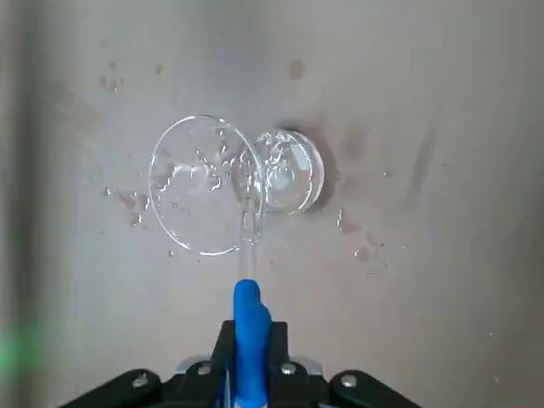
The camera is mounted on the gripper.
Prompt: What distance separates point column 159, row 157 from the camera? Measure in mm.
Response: 405

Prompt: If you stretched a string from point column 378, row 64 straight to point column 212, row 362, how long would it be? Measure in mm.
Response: 262

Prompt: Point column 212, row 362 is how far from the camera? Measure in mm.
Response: 112

